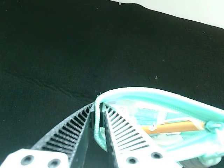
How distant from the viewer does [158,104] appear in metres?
0.14

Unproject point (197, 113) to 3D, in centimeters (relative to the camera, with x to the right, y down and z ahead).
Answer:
(7.1, 2.3, 13.2)

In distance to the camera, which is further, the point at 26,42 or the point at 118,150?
the point at 26,42

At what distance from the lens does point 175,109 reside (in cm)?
13.7

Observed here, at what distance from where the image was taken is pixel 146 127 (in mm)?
144

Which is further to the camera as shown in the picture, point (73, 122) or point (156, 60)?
point (156, 60)

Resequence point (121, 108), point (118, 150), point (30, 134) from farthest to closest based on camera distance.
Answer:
point (30, 134) > point (121, 108) > point (118, 150)

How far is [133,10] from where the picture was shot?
0.34m

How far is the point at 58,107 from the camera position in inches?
11.27

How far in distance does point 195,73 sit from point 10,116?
34.7 centimetres

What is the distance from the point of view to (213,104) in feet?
0.92

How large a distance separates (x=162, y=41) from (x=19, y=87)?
11.56 inches

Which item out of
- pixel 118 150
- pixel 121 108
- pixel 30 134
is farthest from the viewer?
pixel 30 134

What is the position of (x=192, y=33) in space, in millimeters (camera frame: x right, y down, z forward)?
(166, -107, 325)

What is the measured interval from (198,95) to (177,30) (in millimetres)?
139

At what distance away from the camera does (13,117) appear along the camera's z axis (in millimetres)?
282

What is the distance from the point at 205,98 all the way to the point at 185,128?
0.589 feet

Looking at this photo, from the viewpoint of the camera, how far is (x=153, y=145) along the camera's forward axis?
3.20 inches

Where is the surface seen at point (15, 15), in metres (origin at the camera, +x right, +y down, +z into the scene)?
(-0.210, -0.153, 0.346)

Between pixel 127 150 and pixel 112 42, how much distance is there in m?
0.27

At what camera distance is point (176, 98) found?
13.0cm

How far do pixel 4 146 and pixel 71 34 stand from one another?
0.24 metres

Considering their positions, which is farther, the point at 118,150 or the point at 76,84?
the point at 76,84
